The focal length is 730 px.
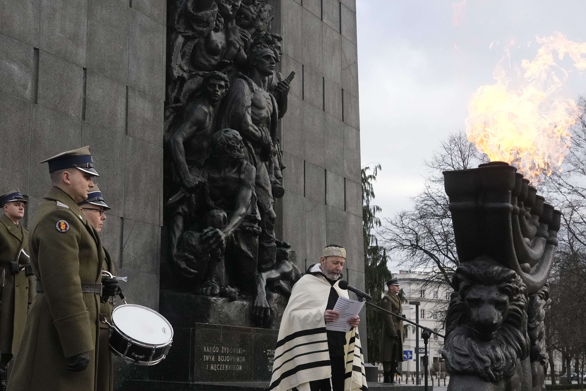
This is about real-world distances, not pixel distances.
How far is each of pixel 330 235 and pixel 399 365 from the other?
424cm

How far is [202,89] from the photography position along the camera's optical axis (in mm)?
11035

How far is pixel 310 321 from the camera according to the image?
627 cm

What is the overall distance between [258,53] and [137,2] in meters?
2.27

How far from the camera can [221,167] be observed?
1069 centimetres

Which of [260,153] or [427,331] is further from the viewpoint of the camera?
[260,153]

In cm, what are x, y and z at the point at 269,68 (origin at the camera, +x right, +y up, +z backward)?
(-38, 207, -1200)

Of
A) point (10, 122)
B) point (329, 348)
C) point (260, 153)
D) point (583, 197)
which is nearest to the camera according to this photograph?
point (329, 348)

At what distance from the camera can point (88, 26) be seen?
9.53 m

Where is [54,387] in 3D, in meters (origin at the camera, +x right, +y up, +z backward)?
(-1.36, -1.09, -4.13)

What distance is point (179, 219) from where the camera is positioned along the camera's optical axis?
1032 cm

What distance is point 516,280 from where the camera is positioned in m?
4.05

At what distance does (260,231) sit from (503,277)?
6989mm

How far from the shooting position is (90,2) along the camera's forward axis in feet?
31.6

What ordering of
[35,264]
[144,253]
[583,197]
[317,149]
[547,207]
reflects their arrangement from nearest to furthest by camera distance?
[35,264] < [547,207] < [144,253] < [317,149] < [583,197]

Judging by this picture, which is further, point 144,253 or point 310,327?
point 144,253

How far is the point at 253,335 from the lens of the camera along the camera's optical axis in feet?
32.0

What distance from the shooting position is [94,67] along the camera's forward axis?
9.51m

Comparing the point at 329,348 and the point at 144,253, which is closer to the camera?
the point at 329,348

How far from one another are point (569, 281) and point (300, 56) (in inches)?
727

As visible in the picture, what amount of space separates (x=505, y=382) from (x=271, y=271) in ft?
23.9

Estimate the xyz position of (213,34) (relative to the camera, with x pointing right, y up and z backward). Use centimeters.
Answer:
(-123, 246, -1128)

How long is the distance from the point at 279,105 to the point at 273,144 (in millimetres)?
1129
